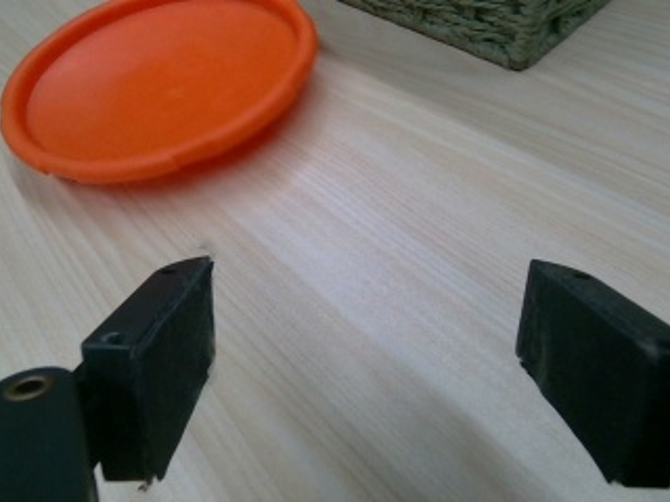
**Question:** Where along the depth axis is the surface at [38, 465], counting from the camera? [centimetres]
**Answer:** 4.6 centimetres.

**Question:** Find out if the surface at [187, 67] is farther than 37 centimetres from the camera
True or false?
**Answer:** False.

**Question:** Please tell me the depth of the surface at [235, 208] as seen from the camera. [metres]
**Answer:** 0.182 metres.

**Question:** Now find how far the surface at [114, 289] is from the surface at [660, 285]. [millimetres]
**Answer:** 185 millimetres.

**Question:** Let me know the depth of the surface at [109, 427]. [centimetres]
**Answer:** 6.4 centimetres.

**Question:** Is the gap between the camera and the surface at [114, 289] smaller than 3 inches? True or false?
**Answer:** False.

